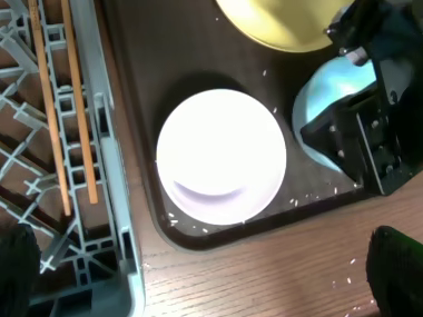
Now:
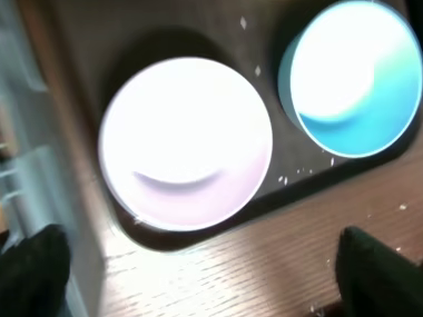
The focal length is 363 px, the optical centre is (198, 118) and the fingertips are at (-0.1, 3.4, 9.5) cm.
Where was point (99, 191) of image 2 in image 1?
[144, 195]
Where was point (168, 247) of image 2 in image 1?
[196, 248]
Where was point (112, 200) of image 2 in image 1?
[157, 202]
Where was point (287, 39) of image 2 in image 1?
[298, 88]
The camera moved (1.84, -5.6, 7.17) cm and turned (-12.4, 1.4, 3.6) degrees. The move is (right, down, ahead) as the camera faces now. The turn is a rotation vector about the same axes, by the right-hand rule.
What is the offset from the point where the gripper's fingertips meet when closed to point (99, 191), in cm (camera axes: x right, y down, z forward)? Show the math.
Match in image 1: (144, 195)
Lens distortion: small
With the camera's turn undone = (144, 195) rotated by (12.4, -1.4, -3.6) degrees = (139, 119)
Parallax in y = 119 - 191 = -72 px
Pixels from centre = 119 - 118 = 1 px
Depth = (focal length · move down - pixels from centre · move ahead) / parallax = (363 · (-5.6) - 1 · 7.17) / (-72) = (-2032.8 - 7.17) / (-72) = -2039.97 / (-72) = 28.3 cm
Right of the camera = (x - centre x) · depth / focal length = (99 - 198) · 28.3 / 363 = -7.7 cm
Down from the camera = (y - centre y) · depth / focal length = (191 - 118) · 28.3 / 363 = 5.7 cm
Offset = (right, down, depth) - fingertips = (-7.7, 5.7, 28.3) - (-0.1, 3.4, 9.5) = (-7.6, 2.3, 18.8) cm
Between the fingers? no
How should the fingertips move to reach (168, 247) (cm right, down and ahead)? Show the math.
Match in image 1: (196, 248)
Lens distortion: small
With the camera's turn undone = (196, 248) rotated by (12.4, -1.4, -3.6) degrees = (193, 165)
Parallax in y = 165 - 247 = -82 px
Pixels from centre = 165 - 118 = 47 px
Depth = (focal length · move down - pixels from centre · move ahead) / parallax = (363 · (-5.6) - 47 · 7.17) / (-82) = (-2032.8 - 336.99) / (-82) = -2369.79 / (-82) = 28.9 cm
Right of the camera = (x - centre x) · depth / focal length = (168 - 198) · 28.9 / 363 = -2.4 cm
Down from the camera = (y - centre y) · depth / focal length = (247 - 118) · 28.9 / 363 = 10.3 cm
Offset = (right, down, depth) - fingertips = (-2.4, 10.3, 28.9) - (-0.1, 3.4, 9.5) = (-2.3, 6.9, 19.4) cm
Between the fingers? no
